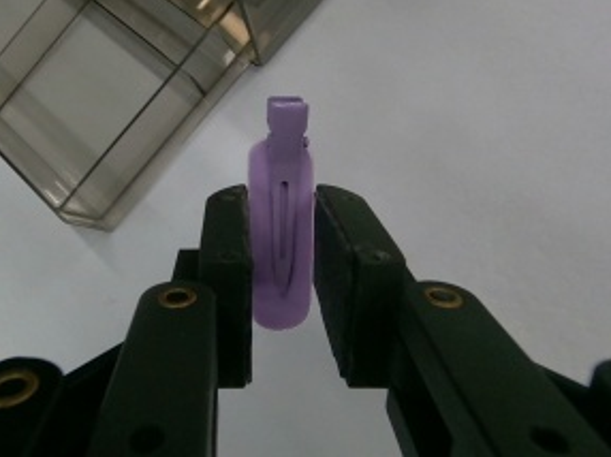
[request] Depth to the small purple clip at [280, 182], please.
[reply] Roughly 9.0 cm
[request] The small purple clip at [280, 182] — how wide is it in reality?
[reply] Roughly 1.2 cm
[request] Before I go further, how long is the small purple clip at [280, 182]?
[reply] Roughly 4.6 cm
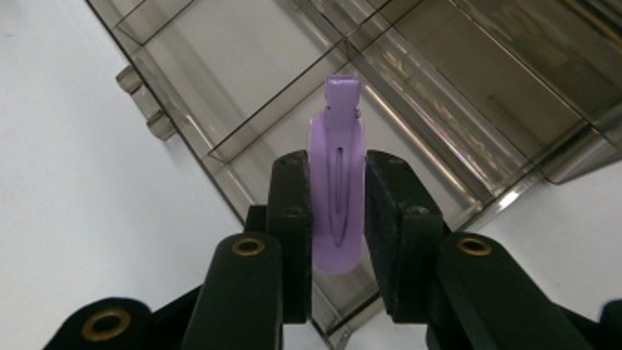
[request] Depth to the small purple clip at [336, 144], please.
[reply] Roughly 8.9 cm
